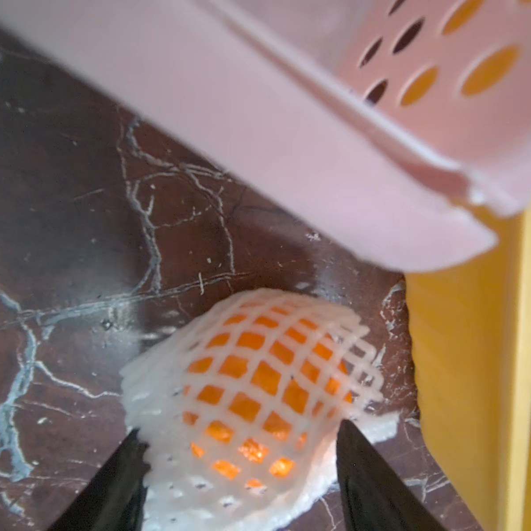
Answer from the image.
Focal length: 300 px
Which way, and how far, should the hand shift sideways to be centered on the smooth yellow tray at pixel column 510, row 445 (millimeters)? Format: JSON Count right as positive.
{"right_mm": 81}

